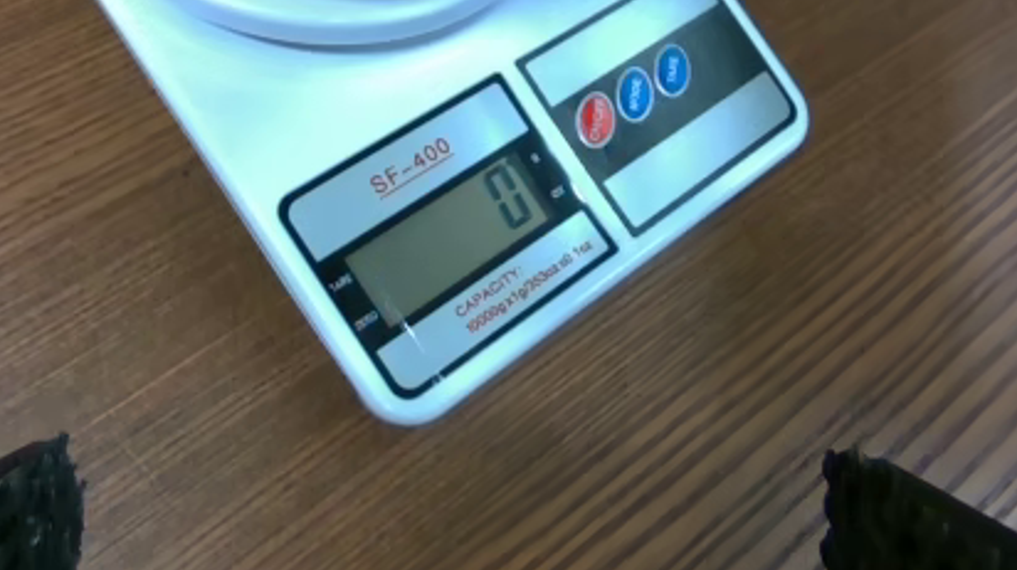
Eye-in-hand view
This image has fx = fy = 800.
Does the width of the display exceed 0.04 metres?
no
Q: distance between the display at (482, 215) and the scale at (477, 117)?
The direct distance between the display at (482, 215) and the scale at (477, 117) works out to 0.026 metres.
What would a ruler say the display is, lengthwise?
The true length of the display, not its pixel size, is 0.049 metres.
